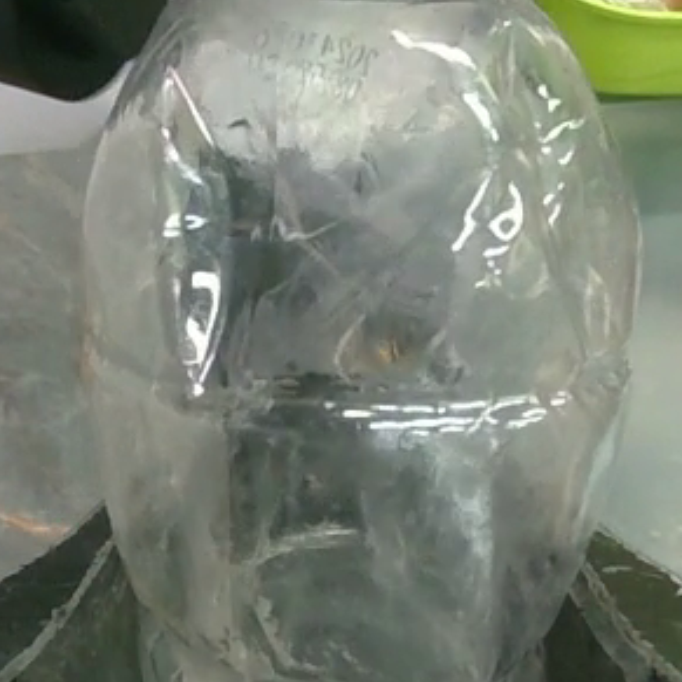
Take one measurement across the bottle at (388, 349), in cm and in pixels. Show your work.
Actual size ~ 4.9 cm
Edges: (85, 349), (624, 349)
Size in pixels = 624 - 85 = 539 px
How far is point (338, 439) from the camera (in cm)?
8.2
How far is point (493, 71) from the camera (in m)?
0.086
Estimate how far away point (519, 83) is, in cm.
8.7
